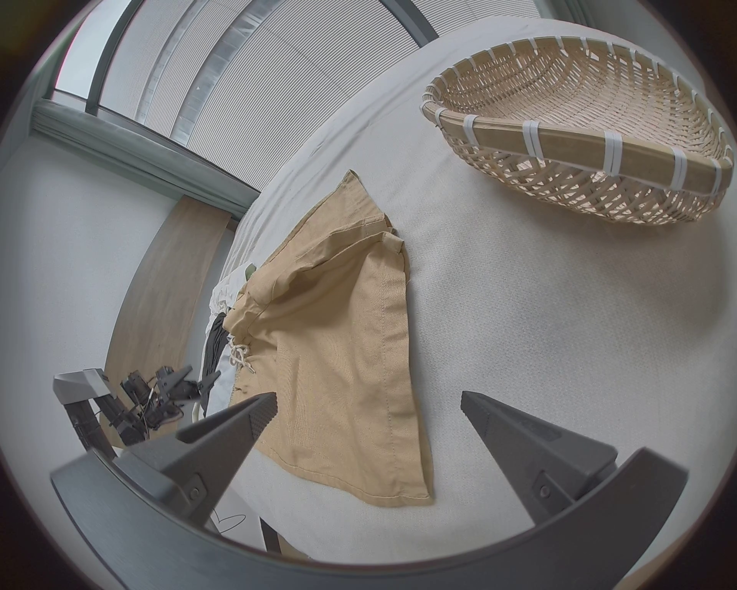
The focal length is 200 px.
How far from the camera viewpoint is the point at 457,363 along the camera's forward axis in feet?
0.422

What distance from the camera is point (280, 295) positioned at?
0.259 m

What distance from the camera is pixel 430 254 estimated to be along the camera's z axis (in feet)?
0.558

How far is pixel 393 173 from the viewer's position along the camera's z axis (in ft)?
0.817

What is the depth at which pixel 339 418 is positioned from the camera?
0.183 m

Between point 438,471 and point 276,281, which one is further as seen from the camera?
point 276,281

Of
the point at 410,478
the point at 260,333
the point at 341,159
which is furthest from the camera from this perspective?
the point at 341,159

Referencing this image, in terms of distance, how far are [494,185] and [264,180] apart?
4.805 feet

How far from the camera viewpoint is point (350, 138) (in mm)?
410

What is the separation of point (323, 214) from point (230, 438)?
352mm

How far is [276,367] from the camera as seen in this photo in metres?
0.274

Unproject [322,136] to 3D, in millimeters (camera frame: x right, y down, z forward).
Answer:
(-174, -616, 637)

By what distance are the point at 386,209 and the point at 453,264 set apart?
0.122 m

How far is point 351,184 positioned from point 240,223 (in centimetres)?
123.0

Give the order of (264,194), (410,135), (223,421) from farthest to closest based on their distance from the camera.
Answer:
(264,194)
(410,135)
(223,421)

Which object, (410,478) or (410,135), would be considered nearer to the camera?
(410,478)

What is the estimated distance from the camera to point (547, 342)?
0.304 feet

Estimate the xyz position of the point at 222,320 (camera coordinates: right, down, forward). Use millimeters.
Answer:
(-442, 76, 520)

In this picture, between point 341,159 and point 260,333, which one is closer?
point 260,333

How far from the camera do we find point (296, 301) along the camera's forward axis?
0.830 ft

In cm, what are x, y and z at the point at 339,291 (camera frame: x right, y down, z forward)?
(-3.1, -0.5, 22.0)

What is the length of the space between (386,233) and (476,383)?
14.3cm

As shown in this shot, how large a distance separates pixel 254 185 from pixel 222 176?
9.12 inches
